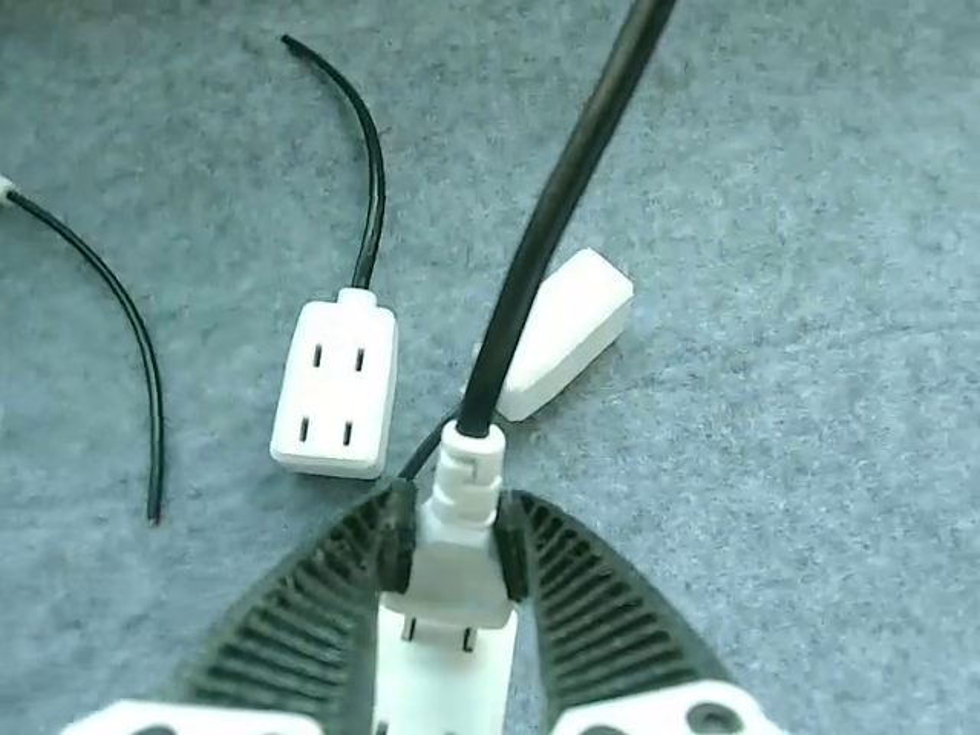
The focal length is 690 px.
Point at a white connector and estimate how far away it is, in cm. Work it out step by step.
Pixel: (331, 424)
Edges: (324, 476), (349, 289)
Size in pixels = √((349 - 324)² + (476 - 289)²) = 189 px
True size ≈ 5.7 cm
Distance from the camera = focal length · true size / size in pixels = 690 · 5.7 / 189 = 20.8 cm
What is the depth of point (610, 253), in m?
0.23
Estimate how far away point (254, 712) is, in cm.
7.5
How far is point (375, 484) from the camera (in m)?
0.21
